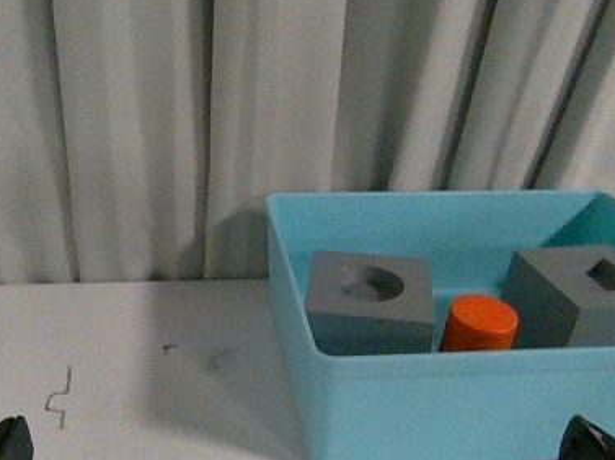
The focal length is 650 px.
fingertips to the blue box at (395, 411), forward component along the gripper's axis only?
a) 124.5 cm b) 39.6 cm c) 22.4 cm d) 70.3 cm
c)
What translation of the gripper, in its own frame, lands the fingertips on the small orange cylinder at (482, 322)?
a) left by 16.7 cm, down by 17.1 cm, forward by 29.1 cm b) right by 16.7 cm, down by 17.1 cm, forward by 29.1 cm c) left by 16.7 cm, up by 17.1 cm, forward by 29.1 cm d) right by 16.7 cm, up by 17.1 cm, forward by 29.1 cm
b)
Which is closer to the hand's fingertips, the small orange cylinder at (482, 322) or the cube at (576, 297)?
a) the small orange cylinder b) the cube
a)
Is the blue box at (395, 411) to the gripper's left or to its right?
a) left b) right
b)
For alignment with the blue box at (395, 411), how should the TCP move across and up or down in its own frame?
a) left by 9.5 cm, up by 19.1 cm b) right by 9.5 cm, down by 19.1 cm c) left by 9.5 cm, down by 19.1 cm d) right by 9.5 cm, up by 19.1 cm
b)
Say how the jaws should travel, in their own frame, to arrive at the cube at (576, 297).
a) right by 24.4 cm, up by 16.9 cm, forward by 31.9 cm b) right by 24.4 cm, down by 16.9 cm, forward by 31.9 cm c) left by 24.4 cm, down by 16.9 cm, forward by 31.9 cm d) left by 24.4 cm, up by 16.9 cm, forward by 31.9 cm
b)
